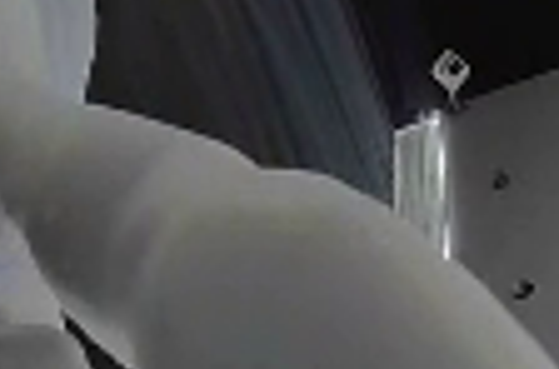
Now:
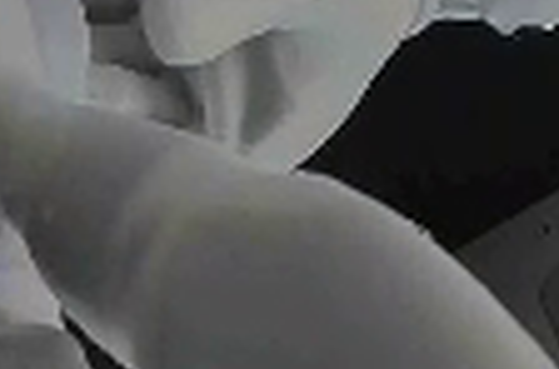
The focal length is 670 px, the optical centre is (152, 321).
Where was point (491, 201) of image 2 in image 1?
[533, 45]
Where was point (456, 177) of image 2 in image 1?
[501, 12]
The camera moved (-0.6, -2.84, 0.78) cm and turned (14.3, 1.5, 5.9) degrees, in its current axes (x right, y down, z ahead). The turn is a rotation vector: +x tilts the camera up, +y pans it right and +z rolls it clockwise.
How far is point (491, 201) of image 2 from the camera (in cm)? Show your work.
Same point in image 1: (533, 45)
Lens distortion: too large to triangulate
Estimated depth ≈ 271.2 cm
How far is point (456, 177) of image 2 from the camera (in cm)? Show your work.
Same point in image 1: (501, 12)
Lens distortion: too large to triangulate
Estimated depth ≈ 274.3 cm
